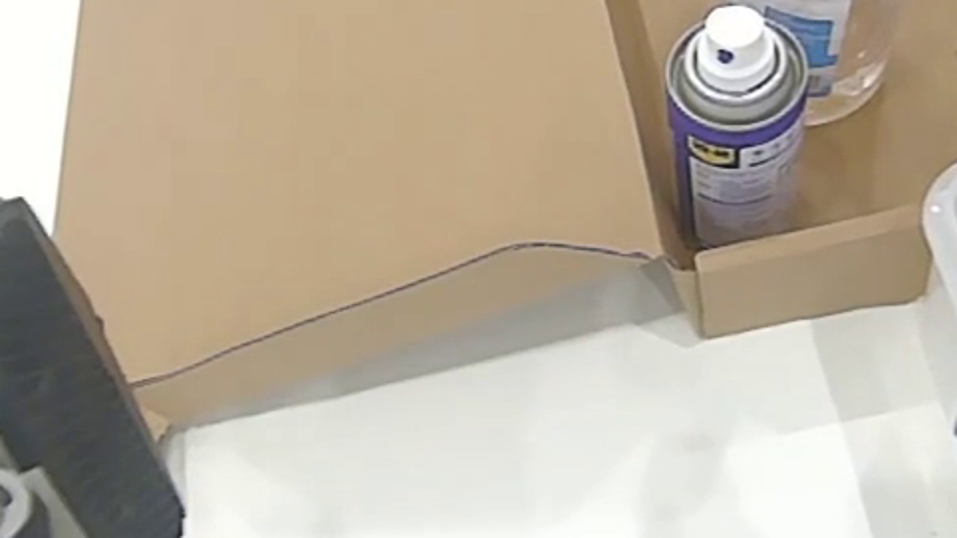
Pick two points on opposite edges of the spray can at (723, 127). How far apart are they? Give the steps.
Physical span ≈ 4.1 cm
Endpoints: (672, 127), (805, 127)
Apparent span = 805 − 672 = 133 px
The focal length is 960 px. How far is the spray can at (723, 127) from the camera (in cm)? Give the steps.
Depth = focal length × physical span / apparent span = 960 × 4.1 / 133 = 29.6 cm
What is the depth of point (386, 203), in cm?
35.7
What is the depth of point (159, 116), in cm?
43.4
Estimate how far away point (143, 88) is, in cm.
44.7
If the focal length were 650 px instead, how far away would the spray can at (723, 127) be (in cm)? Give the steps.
Depth = focal length × physical span / apparent span = 650 × 4.1 / 133 = 20.0 cm
